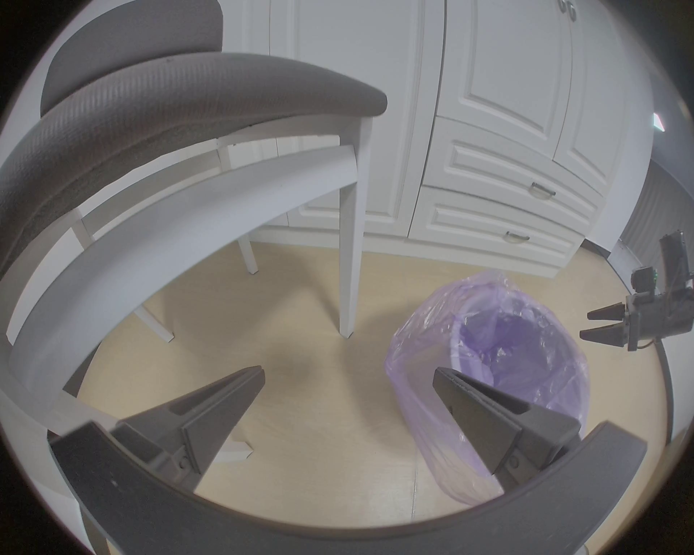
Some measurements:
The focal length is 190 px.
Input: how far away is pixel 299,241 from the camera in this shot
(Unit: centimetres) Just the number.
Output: 67
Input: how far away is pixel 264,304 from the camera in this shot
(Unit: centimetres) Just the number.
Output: 49
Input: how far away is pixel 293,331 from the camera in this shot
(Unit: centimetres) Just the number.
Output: 44
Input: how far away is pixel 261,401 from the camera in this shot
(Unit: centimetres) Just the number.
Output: 32
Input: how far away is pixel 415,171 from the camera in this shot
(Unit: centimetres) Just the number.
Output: 44
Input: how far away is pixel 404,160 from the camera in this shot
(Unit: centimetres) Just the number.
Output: 42
